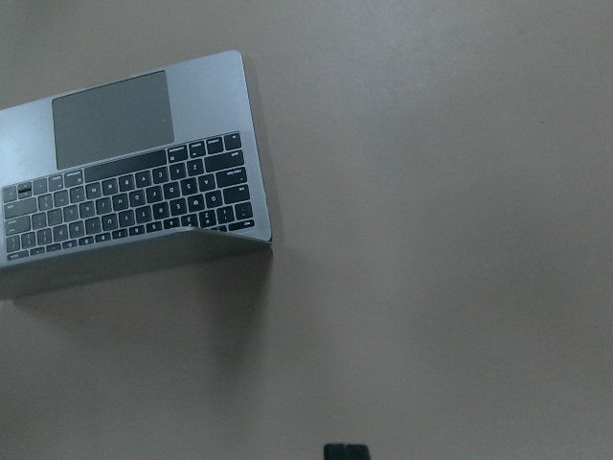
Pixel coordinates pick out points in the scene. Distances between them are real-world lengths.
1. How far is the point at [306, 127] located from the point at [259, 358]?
roughly 0.234m
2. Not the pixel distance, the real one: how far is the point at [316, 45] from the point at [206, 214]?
roughly 0.211m
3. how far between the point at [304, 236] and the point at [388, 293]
roughly 0.098m
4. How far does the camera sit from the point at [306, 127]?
roughly 0.453m
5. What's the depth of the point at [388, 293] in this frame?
roughly 0.416m
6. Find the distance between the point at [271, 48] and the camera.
roughly 0.473m
